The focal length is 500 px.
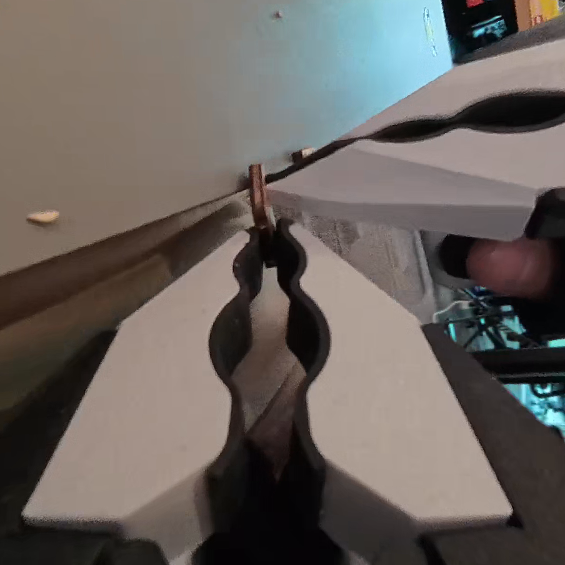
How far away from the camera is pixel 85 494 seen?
6.6cm

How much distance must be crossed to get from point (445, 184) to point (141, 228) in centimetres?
7.0

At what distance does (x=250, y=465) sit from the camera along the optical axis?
13.7cm

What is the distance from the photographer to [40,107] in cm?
8.4

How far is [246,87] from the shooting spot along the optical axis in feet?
0.468

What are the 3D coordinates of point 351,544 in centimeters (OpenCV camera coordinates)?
(1.0, 3.9, 7.5)

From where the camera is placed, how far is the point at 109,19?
0.328ft

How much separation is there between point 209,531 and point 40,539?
0.077 ft

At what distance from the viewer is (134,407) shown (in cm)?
7.9

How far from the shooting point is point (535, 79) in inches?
5.28

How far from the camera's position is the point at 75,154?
8.9cm

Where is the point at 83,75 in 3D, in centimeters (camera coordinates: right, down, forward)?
(-3.7, -3.8, 9.3)

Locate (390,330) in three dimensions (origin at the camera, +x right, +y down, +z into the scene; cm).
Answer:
(2.1, 0.9, 9.6)

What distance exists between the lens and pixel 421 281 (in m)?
0.349
